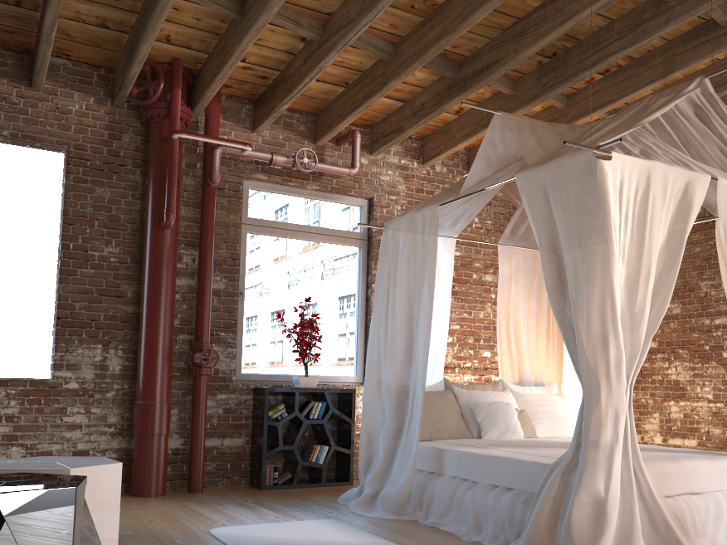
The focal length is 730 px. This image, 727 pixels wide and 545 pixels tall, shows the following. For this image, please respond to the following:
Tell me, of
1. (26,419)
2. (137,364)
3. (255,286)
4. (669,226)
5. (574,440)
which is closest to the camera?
(574,440)

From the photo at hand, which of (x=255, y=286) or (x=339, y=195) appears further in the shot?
(x=339, y=195)

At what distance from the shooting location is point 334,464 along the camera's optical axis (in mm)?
6603

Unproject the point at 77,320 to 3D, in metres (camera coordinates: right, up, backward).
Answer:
(-2.21, -0.38, -5.78)

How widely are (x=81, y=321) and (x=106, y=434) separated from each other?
901 mm

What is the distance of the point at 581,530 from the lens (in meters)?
3.36

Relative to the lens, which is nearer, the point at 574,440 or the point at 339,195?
the point at 574,440

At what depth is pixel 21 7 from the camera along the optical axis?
5278mm

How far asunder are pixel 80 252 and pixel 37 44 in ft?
4.97

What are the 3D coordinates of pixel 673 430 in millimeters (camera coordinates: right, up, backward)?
(3145, -1592, -7172)

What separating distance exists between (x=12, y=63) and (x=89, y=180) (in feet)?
3.27

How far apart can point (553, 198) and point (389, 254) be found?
1700 millimetres

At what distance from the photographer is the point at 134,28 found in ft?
17.8

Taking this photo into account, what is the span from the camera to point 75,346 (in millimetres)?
5741

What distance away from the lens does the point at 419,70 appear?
19.9 feet

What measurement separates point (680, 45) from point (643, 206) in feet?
7.45

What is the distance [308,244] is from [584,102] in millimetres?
2730

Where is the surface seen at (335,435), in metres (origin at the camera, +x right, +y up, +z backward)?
(-0.25, -1.49, -6.64)

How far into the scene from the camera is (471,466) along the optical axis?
4.39 metres

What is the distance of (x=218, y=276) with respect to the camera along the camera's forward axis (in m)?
6.33

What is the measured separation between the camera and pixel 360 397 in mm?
6801

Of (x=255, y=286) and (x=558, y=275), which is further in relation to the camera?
(x=255, y=286)

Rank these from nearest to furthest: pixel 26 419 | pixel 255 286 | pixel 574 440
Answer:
1. pixel 574 440
2. pixel 26 419
3. pixel 255 286
